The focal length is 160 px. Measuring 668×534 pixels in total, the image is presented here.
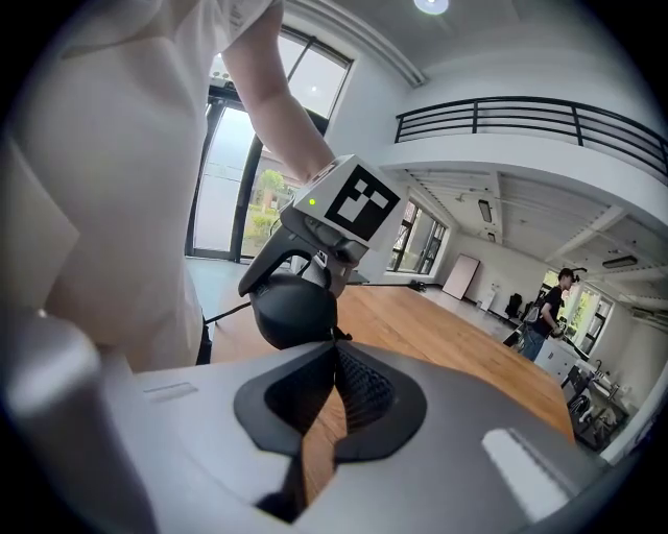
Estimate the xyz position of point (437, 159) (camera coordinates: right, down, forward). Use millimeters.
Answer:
(1405, -1467, 1723)

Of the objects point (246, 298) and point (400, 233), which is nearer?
point (246, 298)

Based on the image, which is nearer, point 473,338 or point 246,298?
point 246,298

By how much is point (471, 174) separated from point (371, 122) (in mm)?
1831

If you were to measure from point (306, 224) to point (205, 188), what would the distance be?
2.68 meters

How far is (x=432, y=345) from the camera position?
1.311ft

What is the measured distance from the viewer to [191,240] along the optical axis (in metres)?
1.90

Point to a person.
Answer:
[550, 302]

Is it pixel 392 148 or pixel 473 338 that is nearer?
pixel 473 338

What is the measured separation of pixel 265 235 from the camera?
2492mm

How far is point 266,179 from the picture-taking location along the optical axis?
2.16 metres

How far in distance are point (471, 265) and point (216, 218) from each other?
661.7 cm

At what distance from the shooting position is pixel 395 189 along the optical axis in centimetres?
13.3

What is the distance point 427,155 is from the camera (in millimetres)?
1841

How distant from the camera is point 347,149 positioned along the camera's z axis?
2157mm

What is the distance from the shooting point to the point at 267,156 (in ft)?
6.68

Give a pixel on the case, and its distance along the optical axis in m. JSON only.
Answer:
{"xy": [294, 311], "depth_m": 0.136}

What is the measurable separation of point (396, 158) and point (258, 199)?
7.674 feet

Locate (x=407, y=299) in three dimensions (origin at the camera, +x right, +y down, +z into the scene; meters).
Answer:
(0.355, 0.175, 0.739)
